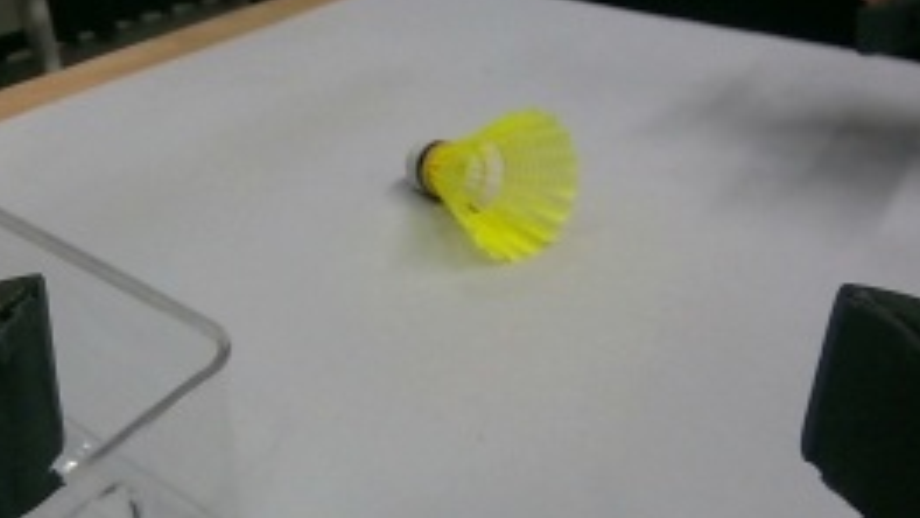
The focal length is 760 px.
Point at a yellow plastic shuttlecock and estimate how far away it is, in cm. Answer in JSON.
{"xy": [498, 173], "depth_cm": 34.6}
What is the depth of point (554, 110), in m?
0.468
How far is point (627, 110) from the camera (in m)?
0.469
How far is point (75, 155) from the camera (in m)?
0.412
